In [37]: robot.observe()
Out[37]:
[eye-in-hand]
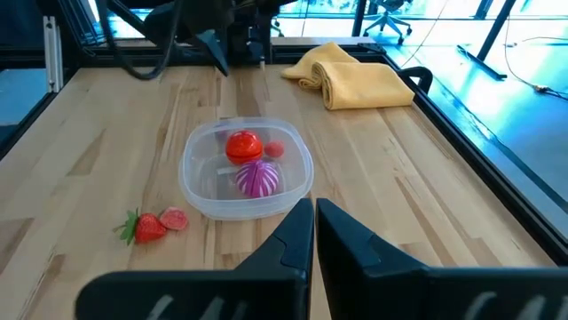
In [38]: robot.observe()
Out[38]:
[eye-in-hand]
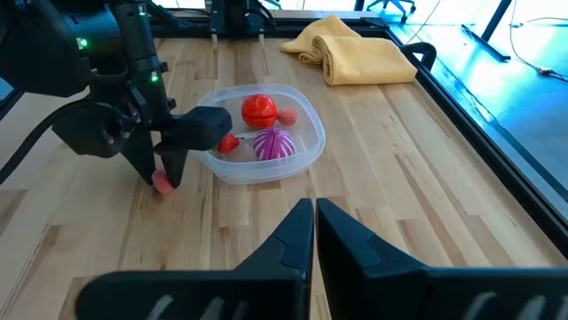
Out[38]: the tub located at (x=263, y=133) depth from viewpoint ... 393 mm
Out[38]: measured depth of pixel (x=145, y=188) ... 360 mm
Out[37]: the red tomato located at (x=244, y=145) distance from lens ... 425 mm
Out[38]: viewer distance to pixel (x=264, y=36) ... 686 mm
